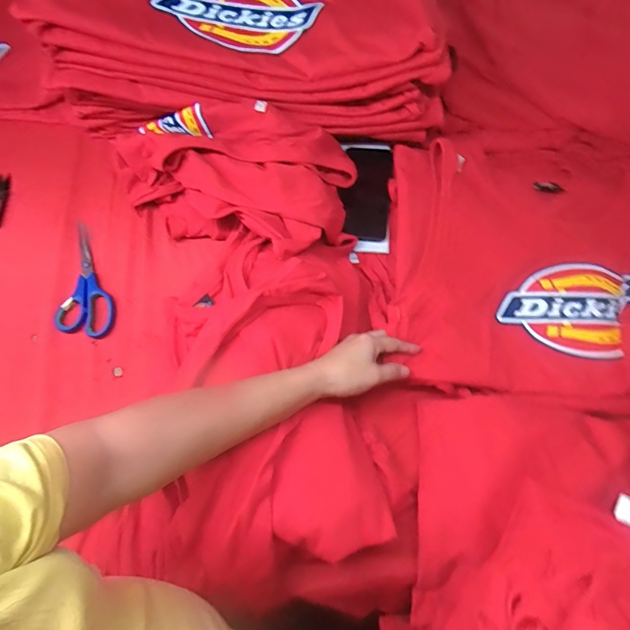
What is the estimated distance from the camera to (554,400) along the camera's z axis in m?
0.490

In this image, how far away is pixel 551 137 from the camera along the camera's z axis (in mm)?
655

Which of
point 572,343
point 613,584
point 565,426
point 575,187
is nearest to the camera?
point 613,584

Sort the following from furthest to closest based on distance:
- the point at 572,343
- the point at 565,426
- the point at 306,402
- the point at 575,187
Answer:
the point at 575,187 → the point at 572,343 → the point at 565,426 → the point at 306,402

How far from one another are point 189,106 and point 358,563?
24.91 inches

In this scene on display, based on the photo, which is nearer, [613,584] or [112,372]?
[613,584]

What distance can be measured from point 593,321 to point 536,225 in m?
0.159

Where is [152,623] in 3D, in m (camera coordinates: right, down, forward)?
(-0.112, 0.213, 0.268)

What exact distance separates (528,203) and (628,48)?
297 millimetres

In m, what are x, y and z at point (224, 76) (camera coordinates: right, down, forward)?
(-0.127, -0.332, 0.542)

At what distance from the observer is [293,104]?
558 mm

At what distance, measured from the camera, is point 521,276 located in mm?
552

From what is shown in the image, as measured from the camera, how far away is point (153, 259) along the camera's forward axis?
1.854ft

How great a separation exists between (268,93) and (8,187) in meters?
0.441

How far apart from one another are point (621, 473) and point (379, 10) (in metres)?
0.662

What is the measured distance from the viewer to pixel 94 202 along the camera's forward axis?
0.596 meters

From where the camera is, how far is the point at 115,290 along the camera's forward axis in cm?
54.4

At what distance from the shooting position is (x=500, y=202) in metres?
0.584

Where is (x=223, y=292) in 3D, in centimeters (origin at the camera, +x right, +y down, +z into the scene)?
(-11.2, -2.8, 47.6)

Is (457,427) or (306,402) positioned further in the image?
(457,427)

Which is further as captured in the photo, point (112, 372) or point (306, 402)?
point (112, 372)

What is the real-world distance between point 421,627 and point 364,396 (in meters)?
0.255

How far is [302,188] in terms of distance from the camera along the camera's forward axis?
0.521 m
